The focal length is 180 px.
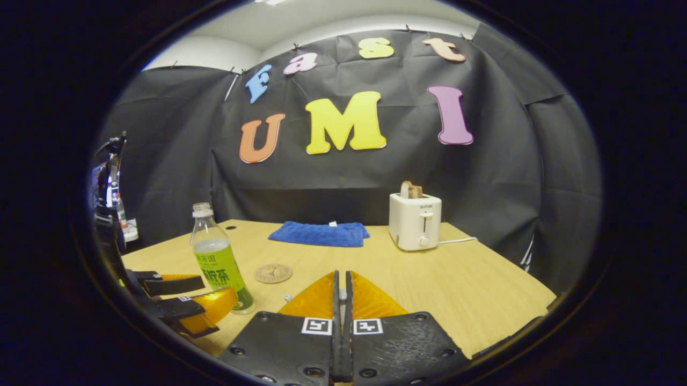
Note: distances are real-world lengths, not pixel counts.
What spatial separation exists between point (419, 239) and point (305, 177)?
59.5cm

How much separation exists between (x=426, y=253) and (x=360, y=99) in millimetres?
755

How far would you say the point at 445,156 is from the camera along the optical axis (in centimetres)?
58.8

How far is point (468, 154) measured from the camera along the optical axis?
54.4cm

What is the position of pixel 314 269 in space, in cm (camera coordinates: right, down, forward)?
(-6.4, 16.2, 39.6)

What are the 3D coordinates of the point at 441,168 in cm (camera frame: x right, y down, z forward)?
(40.3, -19.2, 61.2)

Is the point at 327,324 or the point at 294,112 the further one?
the point at 294,112

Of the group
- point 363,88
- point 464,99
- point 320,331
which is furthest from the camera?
point 363,88

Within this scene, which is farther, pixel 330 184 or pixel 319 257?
pixel 330 184

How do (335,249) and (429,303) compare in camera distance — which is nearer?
(429,303)

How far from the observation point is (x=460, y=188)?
611 mm

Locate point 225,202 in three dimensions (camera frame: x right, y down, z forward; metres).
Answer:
(-0.803, -0.059, 1.030)

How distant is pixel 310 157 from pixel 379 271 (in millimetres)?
650

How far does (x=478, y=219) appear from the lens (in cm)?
59.8

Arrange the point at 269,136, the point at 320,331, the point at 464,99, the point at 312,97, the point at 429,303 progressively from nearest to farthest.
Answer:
the point at 320,331, the point at 429,303, the point at 464,99, the point at 312,97, the point at 269,136

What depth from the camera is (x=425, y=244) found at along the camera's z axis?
1.481 feet

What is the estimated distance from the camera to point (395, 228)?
21.70 inches

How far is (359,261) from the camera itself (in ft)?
1.450

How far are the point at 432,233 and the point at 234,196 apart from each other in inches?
43.44

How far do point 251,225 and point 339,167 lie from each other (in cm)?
54.9

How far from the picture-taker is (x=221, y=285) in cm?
17.6

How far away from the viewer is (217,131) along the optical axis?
952mm

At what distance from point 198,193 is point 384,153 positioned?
46.70 inches
